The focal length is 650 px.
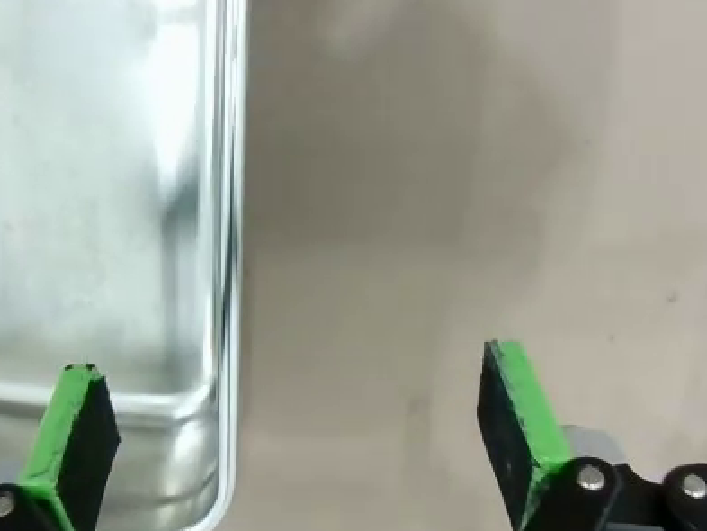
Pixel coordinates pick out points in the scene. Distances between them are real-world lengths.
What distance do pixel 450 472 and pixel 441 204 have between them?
10.9cm

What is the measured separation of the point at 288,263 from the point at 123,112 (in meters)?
0.069

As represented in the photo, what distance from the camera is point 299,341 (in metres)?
0.216

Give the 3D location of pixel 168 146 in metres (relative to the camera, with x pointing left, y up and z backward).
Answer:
(0.054, 0.035, -0.186)

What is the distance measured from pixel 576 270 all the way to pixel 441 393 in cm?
6.3

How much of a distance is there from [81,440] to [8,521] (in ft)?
0.095

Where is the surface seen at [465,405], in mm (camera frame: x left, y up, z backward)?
(-40, -51, -232)

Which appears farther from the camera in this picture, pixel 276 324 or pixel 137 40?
pixel 276 324

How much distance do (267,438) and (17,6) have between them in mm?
168

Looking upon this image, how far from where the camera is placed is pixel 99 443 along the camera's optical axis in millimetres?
121

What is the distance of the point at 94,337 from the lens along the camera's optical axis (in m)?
0.210

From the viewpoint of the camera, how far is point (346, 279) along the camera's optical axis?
0.208 m

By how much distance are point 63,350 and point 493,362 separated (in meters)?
0.152

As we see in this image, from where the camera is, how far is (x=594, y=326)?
0.222 m

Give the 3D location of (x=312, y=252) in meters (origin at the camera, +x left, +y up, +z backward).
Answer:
(0.013, 0.004, -0.203)

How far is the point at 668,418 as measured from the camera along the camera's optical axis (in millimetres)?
243

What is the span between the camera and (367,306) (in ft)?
0.697

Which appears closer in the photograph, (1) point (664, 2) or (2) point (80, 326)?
(1) point (664, 2)

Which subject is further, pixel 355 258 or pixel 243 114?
pixel 355 258

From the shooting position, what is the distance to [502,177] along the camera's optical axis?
0.650ft

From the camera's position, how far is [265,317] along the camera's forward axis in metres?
0.212
